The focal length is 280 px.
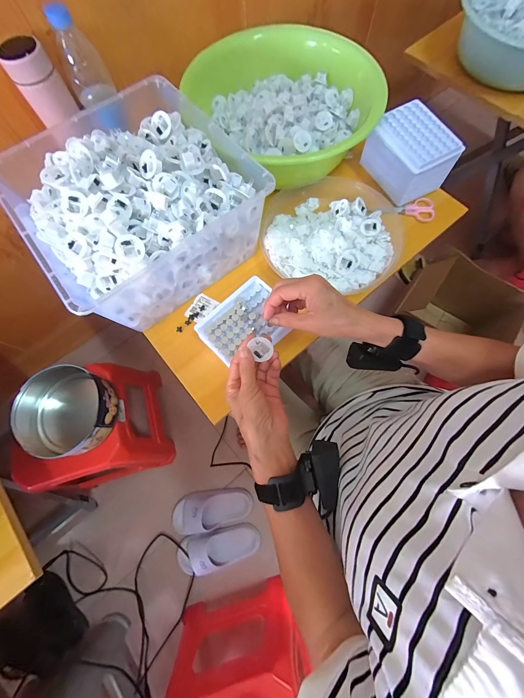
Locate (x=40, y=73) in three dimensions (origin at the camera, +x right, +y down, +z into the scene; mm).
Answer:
(-323, -402, 411)

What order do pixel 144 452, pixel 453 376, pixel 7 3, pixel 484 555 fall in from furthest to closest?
pixel 144 452 → pixel 7 3 → pixel 453 376 → pixel 484 555

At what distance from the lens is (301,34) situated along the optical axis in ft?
1.69

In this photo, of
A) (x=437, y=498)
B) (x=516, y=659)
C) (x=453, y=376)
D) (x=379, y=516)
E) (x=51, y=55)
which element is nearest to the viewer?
(x=516, y=659)

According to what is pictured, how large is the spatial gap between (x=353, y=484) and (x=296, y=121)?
0.59 m

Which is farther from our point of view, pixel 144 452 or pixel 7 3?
pixel 144 452

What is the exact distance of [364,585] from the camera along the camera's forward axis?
0.20 metres

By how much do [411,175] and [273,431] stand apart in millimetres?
470

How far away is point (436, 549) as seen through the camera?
6.77 inches

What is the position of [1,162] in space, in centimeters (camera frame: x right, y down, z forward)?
(-36.5, -26.0, 39.4)

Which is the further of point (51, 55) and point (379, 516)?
point (51, 55)

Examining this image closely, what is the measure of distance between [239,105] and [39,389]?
691 millimetres

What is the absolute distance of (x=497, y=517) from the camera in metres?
0.14

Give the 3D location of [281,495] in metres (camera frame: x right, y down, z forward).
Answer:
(0.020, 0.154, 0.294)

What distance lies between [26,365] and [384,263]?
1.07 metres

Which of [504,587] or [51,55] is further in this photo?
[51,55]

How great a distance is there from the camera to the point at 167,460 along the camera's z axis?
862 millimetres

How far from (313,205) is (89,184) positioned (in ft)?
1.19

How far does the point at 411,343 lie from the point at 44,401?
73.4 centimetres

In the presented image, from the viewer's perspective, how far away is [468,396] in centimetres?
24.5

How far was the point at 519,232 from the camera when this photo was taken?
2.716 ft

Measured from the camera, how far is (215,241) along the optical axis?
1.267 feet

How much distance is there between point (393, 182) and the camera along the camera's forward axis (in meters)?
0.50
